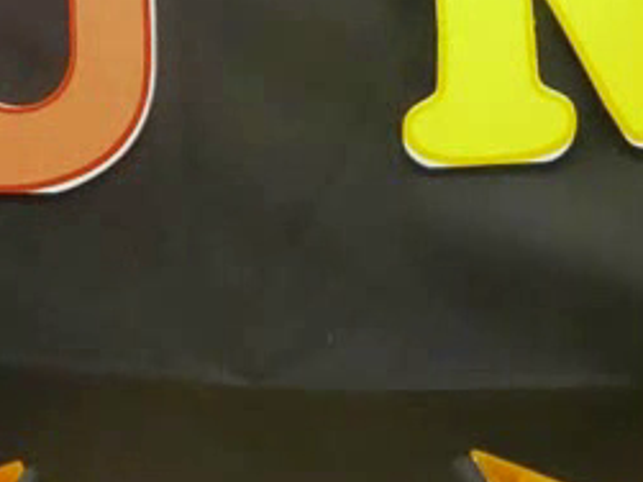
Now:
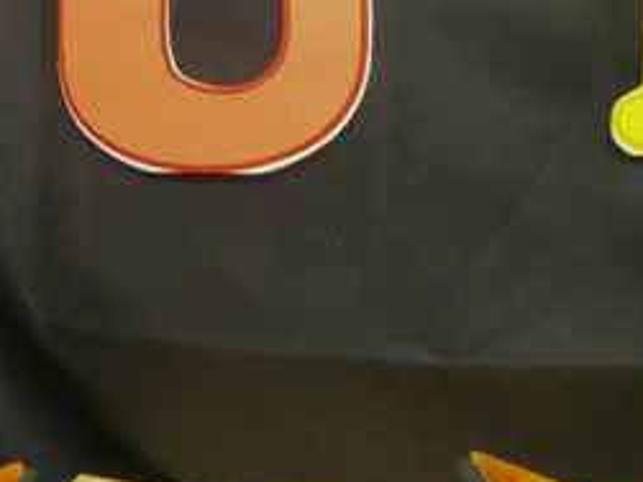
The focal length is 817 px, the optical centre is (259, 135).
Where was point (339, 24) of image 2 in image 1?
[124, 38]
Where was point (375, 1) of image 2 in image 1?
[158, 13]
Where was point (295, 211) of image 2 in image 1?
[95, 230]
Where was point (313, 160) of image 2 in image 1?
[106, 177]
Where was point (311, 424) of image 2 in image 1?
[128, 440]
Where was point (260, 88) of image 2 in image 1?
[52, 106]
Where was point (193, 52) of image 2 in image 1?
out of view
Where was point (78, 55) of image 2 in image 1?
out of view
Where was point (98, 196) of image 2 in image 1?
out of view
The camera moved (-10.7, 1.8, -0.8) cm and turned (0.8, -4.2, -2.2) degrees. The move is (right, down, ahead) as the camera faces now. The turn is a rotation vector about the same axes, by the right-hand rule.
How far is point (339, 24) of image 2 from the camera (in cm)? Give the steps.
In image 1: (124, 38)
Lens distortion: too large to triangulate
Depth: about 56.6 cm
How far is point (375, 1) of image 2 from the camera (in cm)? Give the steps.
In image 1: (158, 13)
Lens distortion: too large to triangulate
Depth: about 55.7 cm
